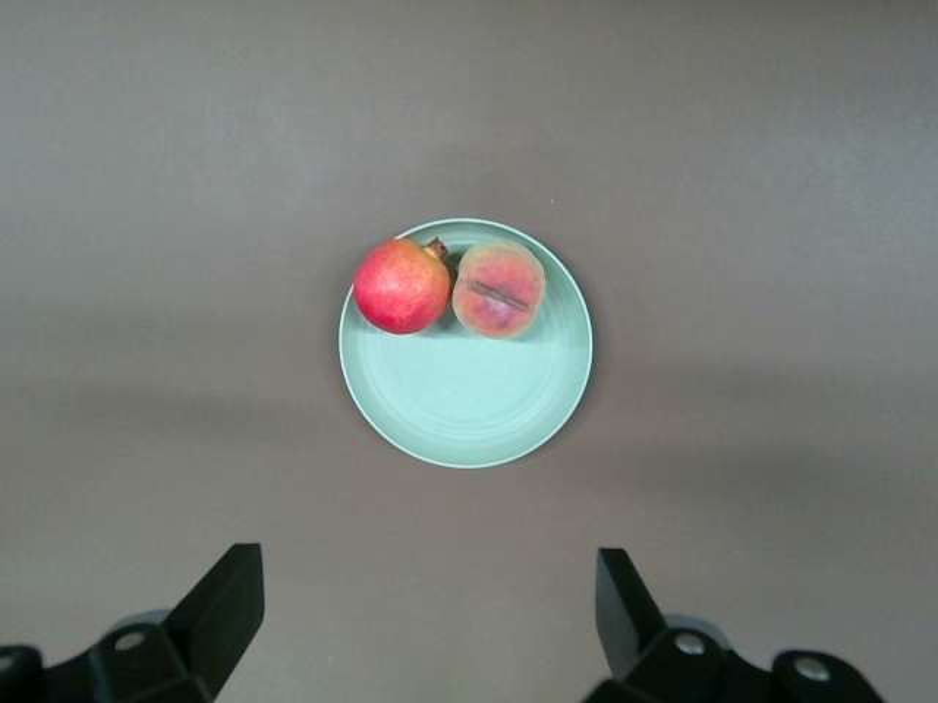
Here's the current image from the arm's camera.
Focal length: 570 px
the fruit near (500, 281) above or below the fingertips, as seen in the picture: above
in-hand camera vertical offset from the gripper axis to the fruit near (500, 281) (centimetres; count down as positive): -8.3
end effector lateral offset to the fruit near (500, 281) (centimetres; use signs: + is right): 3.5
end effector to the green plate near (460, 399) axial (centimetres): 36.8
